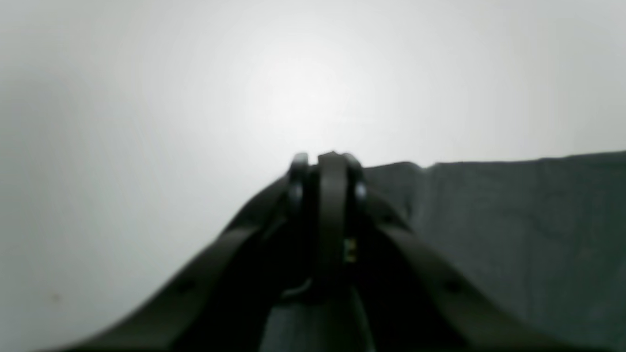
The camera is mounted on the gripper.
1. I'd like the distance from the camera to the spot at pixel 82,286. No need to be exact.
0.15 meters.
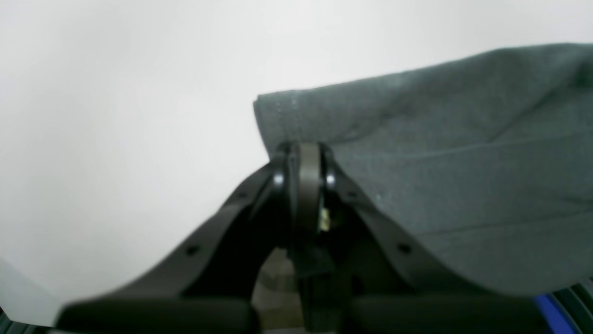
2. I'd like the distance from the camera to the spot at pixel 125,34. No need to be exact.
0.10 meters.
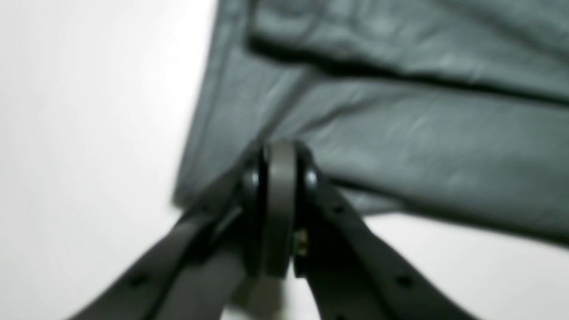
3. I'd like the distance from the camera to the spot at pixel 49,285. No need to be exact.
0.12 meters.
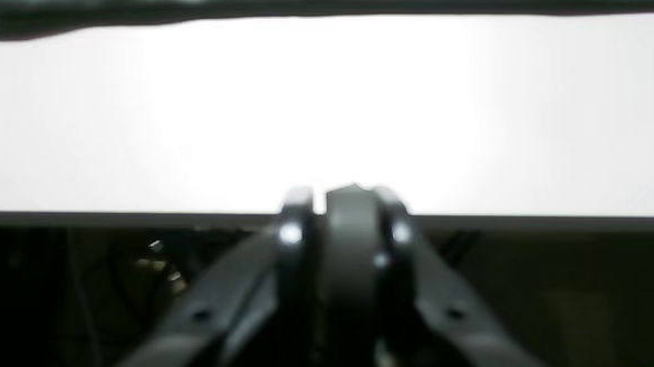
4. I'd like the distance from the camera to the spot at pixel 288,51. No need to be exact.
0.19 meters.
